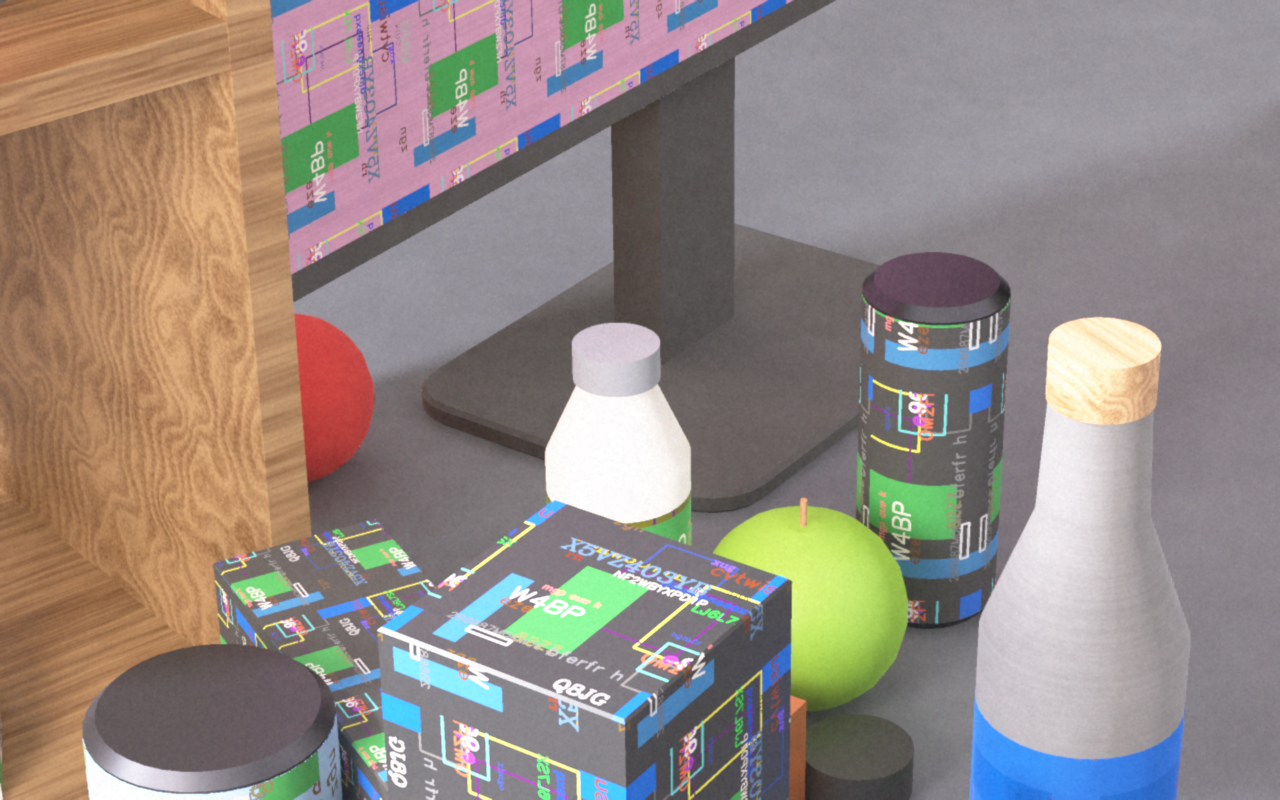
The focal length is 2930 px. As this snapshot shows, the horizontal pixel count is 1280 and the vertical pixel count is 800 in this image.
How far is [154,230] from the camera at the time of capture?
976 mm

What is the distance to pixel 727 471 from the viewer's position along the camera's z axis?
1174 mm

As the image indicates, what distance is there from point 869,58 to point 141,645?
666mm

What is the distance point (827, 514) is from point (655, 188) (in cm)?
23.3

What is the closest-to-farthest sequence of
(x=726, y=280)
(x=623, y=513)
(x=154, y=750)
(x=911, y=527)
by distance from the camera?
1. (x=154, y=750)
2. (x=623, y=513)
3. (x=911, y=527)
4. (x=726, y=280)

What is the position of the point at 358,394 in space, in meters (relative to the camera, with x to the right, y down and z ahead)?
(-0.112, -0.002, 1.167)

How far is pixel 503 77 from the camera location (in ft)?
3.564

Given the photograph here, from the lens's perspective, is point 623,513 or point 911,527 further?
point 911,527

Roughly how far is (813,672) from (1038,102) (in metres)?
0.595

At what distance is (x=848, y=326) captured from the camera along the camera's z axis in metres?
1.284

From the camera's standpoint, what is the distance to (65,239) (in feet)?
3.395

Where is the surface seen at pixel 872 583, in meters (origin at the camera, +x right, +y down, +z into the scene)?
(0.080, 0.063, 1.012)

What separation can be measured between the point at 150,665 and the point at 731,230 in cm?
46.3

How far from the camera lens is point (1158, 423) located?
1.225 m

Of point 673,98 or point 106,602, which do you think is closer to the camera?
point 106,602

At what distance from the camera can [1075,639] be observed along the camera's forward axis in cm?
80.8

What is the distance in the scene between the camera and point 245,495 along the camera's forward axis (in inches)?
38.73
